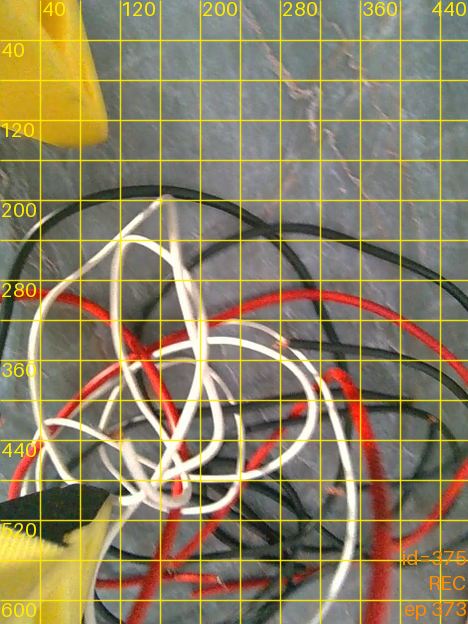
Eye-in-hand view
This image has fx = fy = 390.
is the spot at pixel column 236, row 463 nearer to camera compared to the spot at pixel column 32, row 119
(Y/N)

N

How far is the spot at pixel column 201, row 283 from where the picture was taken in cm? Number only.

12.7

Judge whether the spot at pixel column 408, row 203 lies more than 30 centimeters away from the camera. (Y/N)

N

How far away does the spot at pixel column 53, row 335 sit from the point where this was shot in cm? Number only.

12.5

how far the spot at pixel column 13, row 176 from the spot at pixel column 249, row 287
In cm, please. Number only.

7.6

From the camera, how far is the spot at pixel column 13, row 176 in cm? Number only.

10.7

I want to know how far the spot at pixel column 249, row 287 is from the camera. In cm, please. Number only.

13.0

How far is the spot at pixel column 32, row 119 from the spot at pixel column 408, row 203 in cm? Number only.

11.1

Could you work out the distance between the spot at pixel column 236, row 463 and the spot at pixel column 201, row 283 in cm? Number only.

7.4

